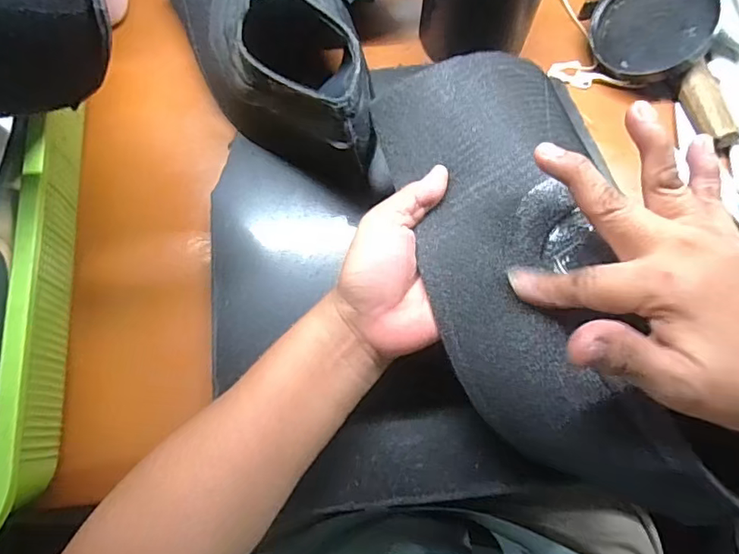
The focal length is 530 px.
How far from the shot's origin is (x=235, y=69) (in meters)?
0.354

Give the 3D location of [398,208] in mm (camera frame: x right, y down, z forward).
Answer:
(17, -42, 310)

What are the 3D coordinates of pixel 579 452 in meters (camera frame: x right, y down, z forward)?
(0.116, 0.096, 0.300)

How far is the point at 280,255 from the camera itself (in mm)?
392

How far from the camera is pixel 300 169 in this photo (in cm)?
40.3

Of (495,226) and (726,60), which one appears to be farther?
(726,60)

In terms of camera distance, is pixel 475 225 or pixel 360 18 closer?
pixel 475 225

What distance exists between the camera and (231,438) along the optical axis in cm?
29.8

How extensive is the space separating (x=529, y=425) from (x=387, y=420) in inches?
3.93

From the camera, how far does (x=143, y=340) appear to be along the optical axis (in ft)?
1.596

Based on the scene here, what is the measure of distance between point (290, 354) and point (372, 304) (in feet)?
0.186

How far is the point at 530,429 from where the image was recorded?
0.306 m

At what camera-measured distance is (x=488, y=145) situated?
0.319 metres

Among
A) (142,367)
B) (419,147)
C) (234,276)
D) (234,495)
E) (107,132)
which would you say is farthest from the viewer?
(142,367)

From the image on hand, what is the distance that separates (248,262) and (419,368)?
14.7 centimetres

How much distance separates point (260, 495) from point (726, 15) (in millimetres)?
518

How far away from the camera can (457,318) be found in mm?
307

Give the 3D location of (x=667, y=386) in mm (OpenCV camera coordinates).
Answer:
(129, 47, 234)

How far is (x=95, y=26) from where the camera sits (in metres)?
0.235

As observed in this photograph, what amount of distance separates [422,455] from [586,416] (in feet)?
0.376

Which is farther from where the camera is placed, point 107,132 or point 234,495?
point 107,132

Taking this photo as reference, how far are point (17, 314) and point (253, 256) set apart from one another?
15.2 centimetres

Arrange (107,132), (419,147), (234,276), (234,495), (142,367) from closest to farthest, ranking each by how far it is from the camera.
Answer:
(234,495), (419,147), (234,276), (107,132), (142,367)
